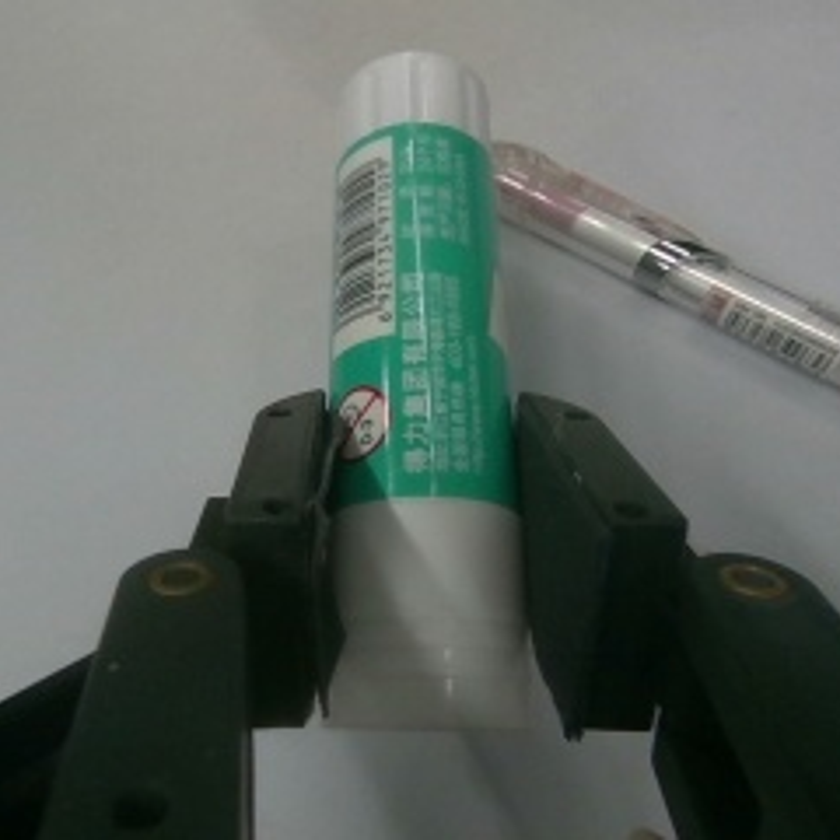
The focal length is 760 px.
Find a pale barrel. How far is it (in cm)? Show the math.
Location: (761, 330)
Edge pixels: (775, 359), (804, 302)
Size in the image = √((804 − 775)² + (359 − 302)²) = 64 px
Actual size ≈ 1.1 cm
Depth = focal length × actual size / size in the image = 760 × 1.1 / 64 = 13.1 cm
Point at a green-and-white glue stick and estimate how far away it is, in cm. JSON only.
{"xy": [418, 376], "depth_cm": 9.7}
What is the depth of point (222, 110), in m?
0.192
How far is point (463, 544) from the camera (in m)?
0.089
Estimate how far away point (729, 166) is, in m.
0.159
